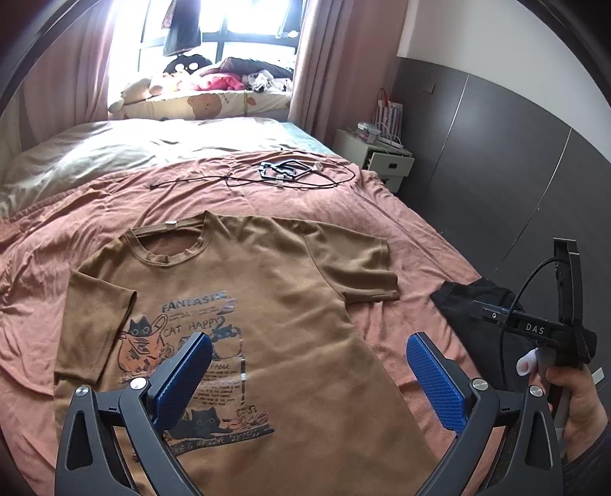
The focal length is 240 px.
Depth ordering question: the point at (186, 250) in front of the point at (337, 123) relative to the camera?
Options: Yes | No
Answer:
Yes
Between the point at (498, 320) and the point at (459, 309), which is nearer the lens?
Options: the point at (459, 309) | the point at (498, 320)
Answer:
the point at (498, 320)
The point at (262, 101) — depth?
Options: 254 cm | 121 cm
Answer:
121 cm
